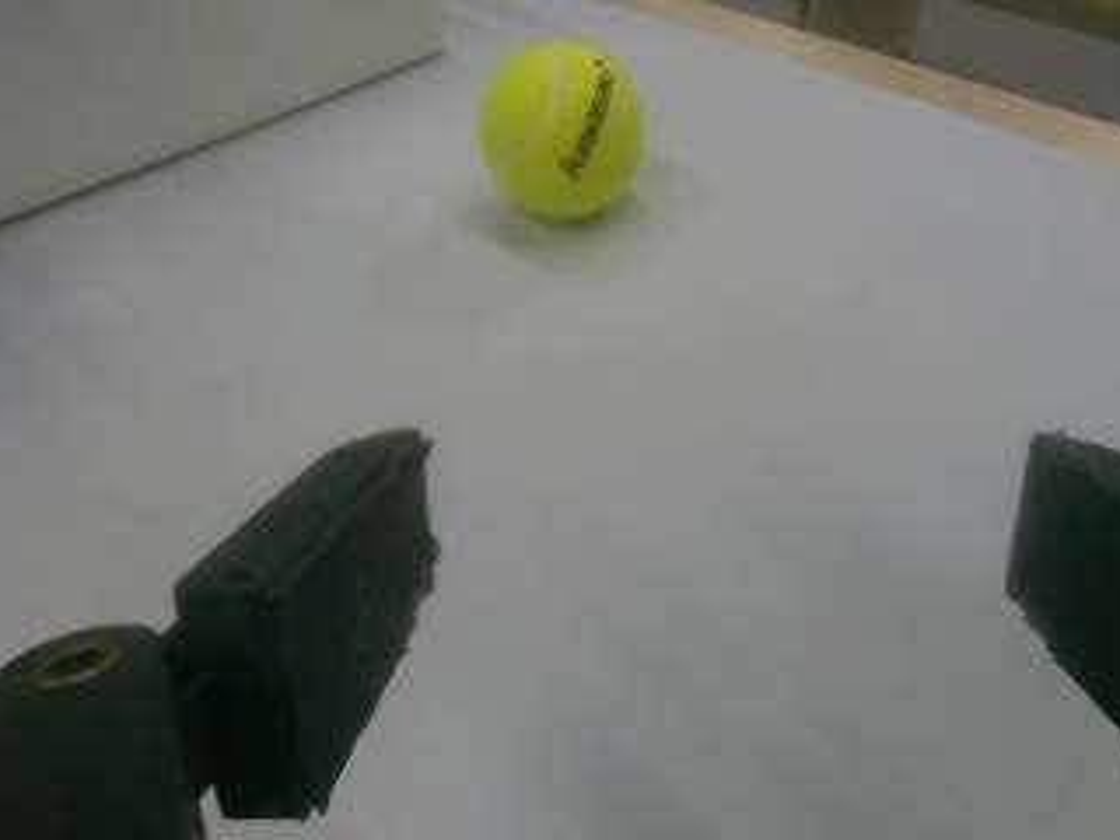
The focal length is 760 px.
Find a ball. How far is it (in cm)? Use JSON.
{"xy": [565, 131], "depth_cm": 27.8}
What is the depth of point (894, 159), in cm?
36.3
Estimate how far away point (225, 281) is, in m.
0.29
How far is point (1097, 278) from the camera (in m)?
0.30
